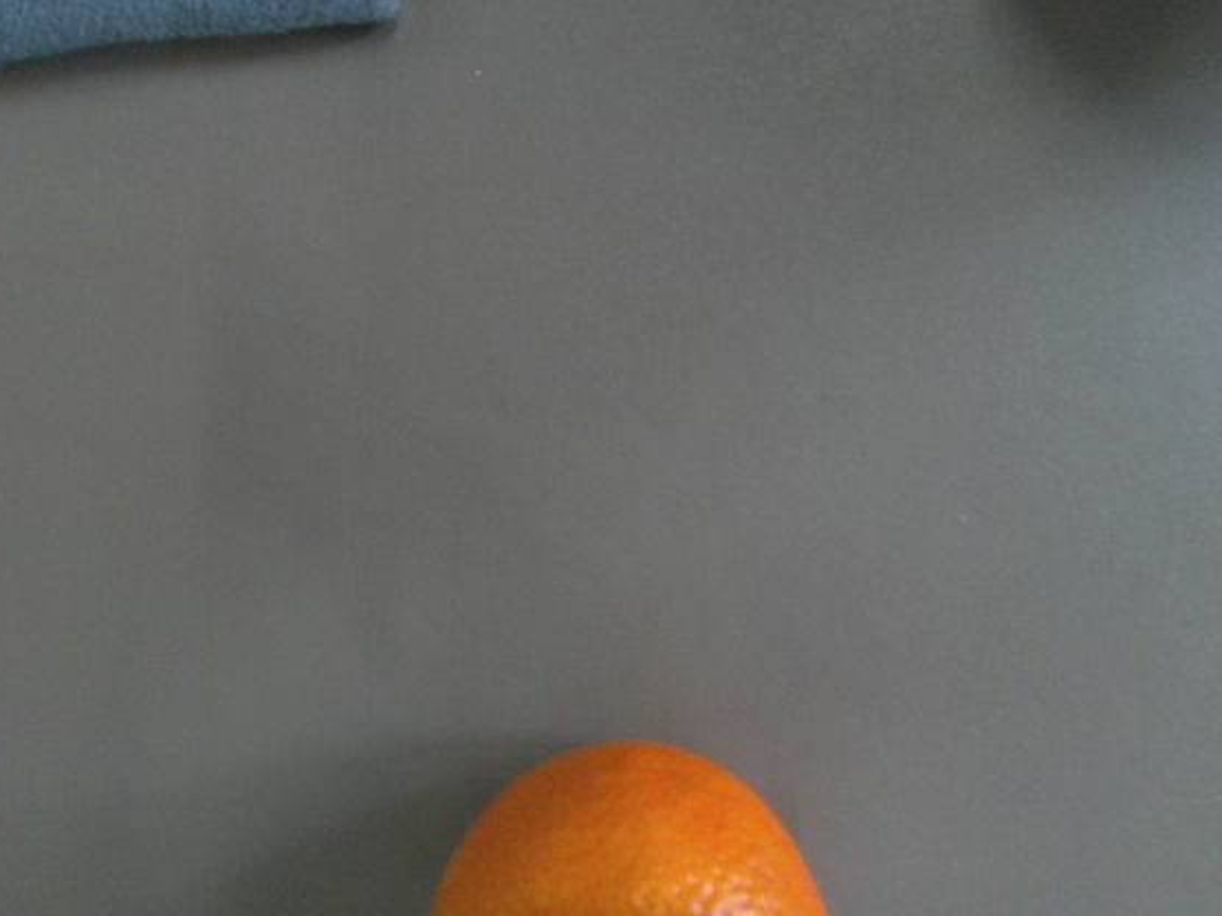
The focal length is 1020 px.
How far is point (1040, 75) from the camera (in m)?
0.20
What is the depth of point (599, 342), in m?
0.21
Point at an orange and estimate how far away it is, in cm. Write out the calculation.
Position in the image: (617, 829)
Opposite edges: (472, 829), (784, 829)
Span in the image = 784 - 472 = 312 px
True span: about 5.7 cm
Distance = focal length * true span / span in the image = 1020 * 5.7 / 312 = 18.6 cm
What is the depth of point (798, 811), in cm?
20.8
